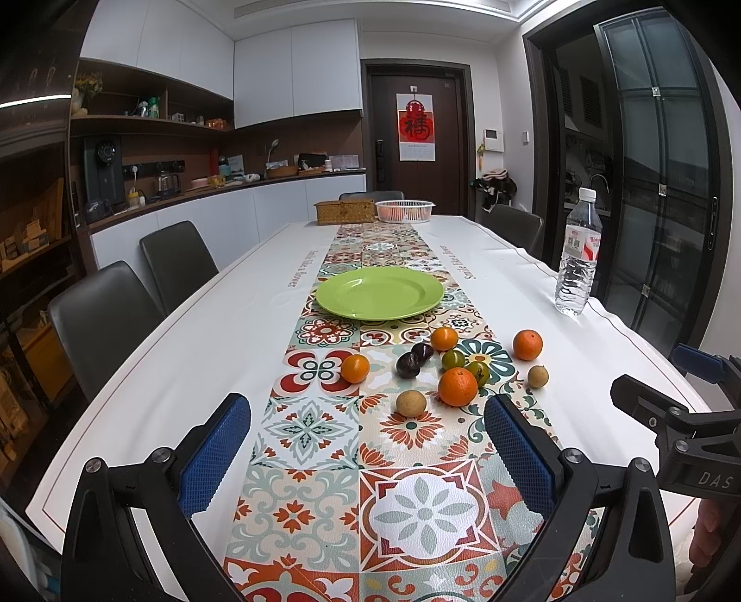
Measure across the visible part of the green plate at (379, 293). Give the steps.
Physical size: about 21.6 cm
Edges: (315, 294), (443, 294)
Apparent size = 443 - 315 = 128 px
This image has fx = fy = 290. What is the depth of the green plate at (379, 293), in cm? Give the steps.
Depth = focal length * physical size / apparent size = 290 * 21.6 / 128 = 48.9 cm
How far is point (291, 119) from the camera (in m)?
1.756
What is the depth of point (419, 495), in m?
0.185
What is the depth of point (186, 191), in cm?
146.0
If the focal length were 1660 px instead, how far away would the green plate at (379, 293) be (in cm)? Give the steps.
Depth = focal length * physical size / apparent size = 1660 * 21.6 / 128 = 280.1 cm
